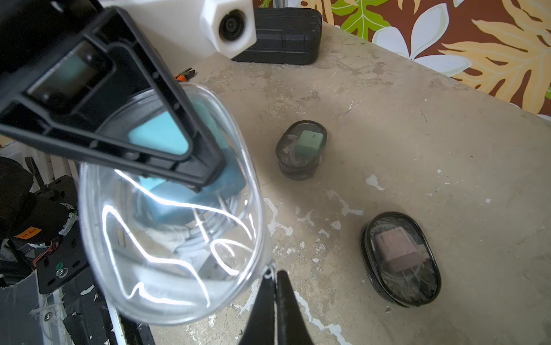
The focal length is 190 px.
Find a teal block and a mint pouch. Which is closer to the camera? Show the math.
Teal block: at (178, 200), depth ≈ 8.5 cm
Mint pouch: at (310, 140), depth ≈ 33.9 cm
Depths: 8.5 < 33.9
Answer: teal block
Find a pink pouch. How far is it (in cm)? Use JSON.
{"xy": [401, 259], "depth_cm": 24.1}
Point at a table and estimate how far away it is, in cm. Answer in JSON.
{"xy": [388, 120], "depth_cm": 38.7}
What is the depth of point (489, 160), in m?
0.33
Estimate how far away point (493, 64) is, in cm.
38.2
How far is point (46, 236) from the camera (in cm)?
30.0
